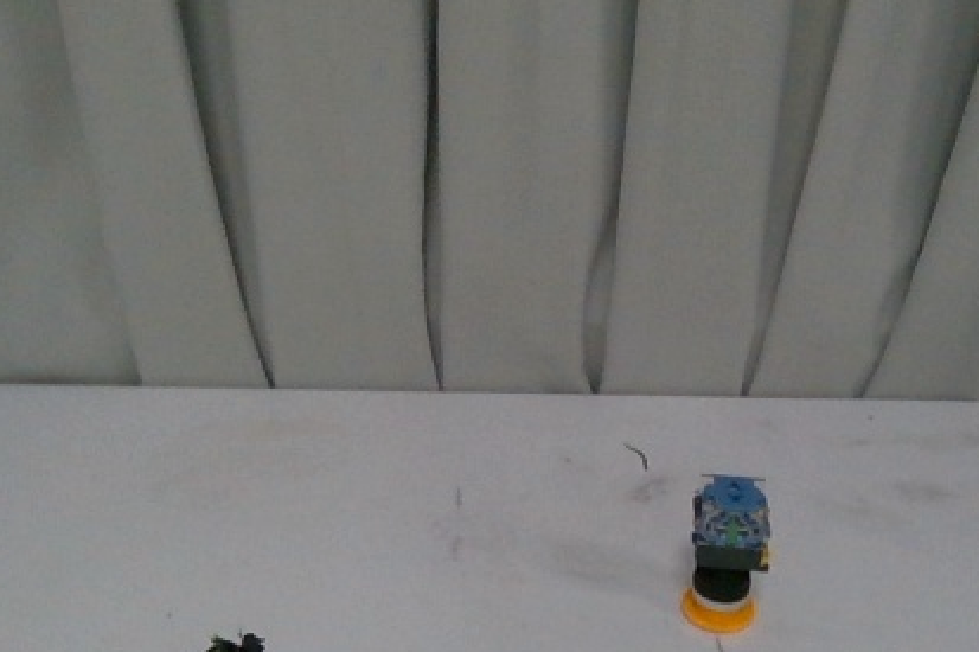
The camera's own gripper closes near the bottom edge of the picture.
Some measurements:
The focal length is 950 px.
**Question:** Determine the left-right offset of the yellow button @ (726, 563) from the fingertips.
**Answer:** 8.1 cm right or so.

**Question:** remaining end effector advance to the yellow button @ (726, 563)?
**Answer:** The yellow button @ (726, 563) is 29.4 cm ahead.

